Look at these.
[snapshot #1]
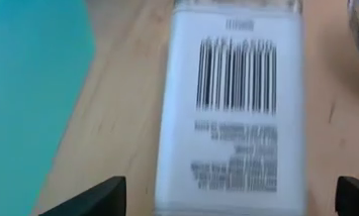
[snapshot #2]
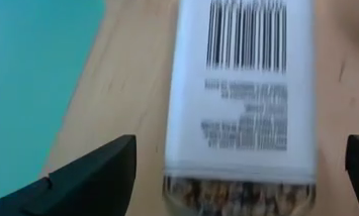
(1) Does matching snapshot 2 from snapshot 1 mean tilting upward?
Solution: no
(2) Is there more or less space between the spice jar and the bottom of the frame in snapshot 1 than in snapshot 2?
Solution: less
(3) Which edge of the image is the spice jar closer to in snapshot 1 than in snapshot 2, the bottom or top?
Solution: bottom
